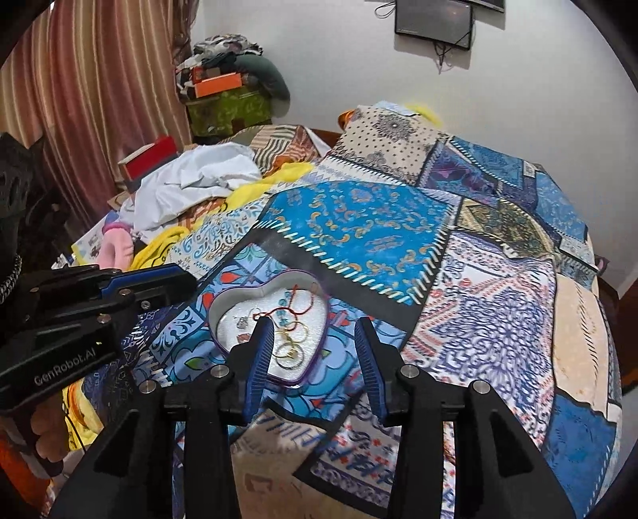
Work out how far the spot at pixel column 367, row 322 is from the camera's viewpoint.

Maybe 11.3 centimetres.

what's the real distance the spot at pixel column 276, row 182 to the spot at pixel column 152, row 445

Just about 49.7 centimetres.

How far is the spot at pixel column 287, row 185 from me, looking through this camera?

Somewhere near 45.1 centimetres.

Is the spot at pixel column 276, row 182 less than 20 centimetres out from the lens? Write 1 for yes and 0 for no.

0

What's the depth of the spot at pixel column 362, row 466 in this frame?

About 10.1 centimetres from the camera.

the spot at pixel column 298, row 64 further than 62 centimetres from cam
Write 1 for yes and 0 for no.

1

